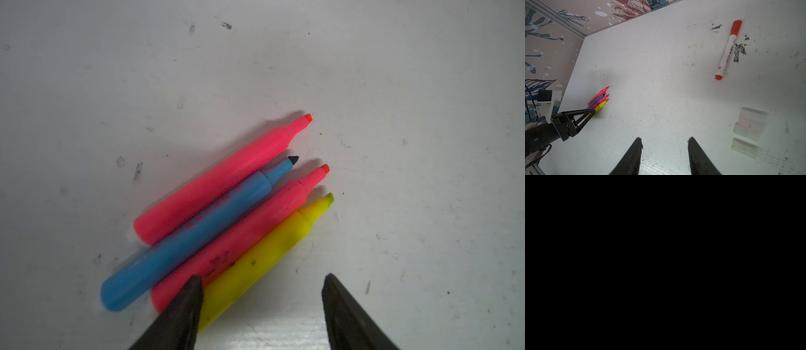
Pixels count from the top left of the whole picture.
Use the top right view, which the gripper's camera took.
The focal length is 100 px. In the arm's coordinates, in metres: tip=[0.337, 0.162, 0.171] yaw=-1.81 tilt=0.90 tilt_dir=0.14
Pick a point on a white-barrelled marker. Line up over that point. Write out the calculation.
White-barrelled marker: at (728, 49)
Going straight down, the gripper lands at: (692, 131)
Gap right in the image ≈ 0.101 m
Gap up in the image ≈ 0.167 m
Image right, in the arm's axes = (cos(yaw), sin(yaw)) = (cos(-1.81), sin(-1.81)) = (-0.237, -0.972)
Image up, in the arm's axes = (-sin(yaw), cos(yaw)) = (0.972, -0.237)
Move = gap right × image right + gap up × image up = 0.101 × (-0.237, -0.972) + 0.167 × (0.972, -0.237) = (0.138, -0.138) m
New position = tip + move = (0.337, 0.162) + (0.138, -0.138) = (0.475, 0.024) m
Distance to move = √(0.138² + (-0.138)²) = 0.195 m
Lined up before the move (within 0.02 m)? 0.195 ≥ 0.02, so no
